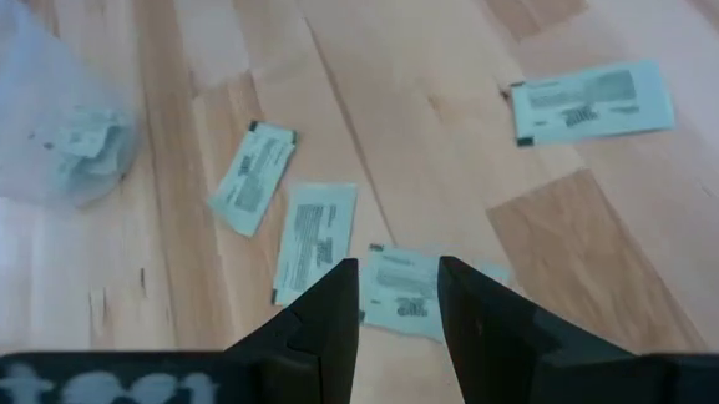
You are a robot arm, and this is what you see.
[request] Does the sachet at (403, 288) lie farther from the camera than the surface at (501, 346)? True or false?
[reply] True.
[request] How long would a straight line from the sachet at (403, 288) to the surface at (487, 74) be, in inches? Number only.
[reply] 4.5
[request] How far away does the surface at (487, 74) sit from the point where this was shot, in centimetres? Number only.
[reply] 20.2
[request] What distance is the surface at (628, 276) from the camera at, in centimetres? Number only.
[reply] 15.2
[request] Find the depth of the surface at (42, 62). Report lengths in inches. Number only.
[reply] 7.7
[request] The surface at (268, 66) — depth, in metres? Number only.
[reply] 0.251
